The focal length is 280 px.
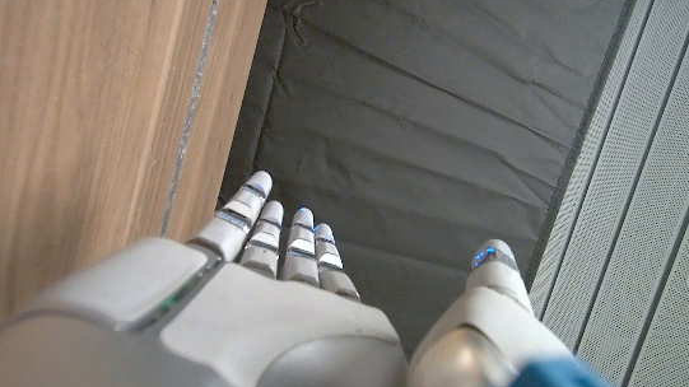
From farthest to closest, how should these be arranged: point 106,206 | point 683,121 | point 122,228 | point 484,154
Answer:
point 683,121 > point 484,154 > point 122,228 > point 106,206

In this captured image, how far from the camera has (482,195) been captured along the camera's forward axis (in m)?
0.71

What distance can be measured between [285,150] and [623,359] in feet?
4.82

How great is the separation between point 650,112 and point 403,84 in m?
1.36

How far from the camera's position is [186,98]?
32.7cm

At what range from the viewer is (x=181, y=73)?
0.984 feet

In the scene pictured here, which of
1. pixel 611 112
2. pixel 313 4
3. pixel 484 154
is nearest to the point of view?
pixel 313 4

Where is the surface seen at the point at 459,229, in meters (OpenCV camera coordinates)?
(0.288, 0.085, 0.703)

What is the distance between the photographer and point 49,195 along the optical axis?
0.17m

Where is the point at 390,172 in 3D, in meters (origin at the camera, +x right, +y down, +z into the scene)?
(0.107, -0.043, 0.661)

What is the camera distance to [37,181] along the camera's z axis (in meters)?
0.16

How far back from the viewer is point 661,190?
1.13m

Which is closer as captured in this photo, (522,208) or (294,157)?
(294,157)

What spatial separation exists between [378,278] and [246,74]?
0.49 m

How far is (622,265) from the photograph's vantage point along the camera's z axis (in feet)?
3.83

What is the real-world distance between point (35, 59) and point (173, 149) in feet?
0.63

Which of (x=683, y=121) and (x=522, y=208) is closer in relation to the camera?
(x=522, y=208)

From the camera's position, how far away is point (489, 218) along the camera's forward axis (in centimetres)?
71.6

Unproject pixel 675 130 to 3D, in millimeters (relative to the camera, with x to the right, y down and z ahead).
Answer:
(1342, -234, 1148)

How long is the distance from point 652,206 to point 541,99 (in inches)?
35.99

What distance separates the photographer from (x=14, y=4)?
128 mm

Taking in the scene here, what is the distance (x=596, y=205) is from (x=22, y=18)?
1821 millimetres

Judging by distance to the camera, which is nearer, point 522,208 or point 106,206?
point 106,206
